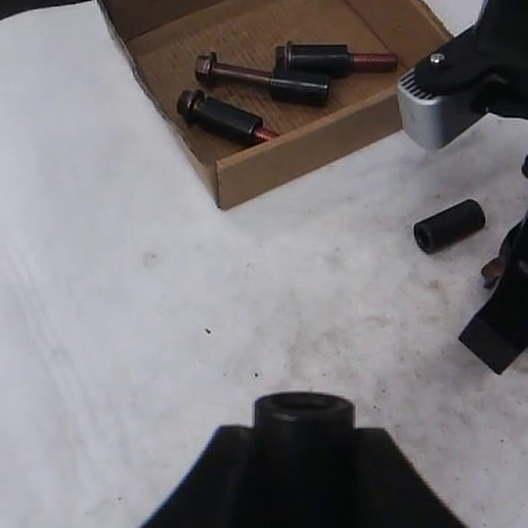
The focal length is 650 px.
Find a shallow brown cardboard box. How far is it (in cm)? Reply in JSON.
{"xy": [165, 33], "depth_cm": 41.7}
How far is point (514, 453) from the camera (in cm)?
30.2
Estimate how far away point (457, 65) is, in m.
0.24
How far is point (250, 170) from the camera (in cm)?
33.8
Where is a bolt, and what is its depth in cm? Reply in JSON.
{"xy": [295, 86], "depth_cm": 38.0}
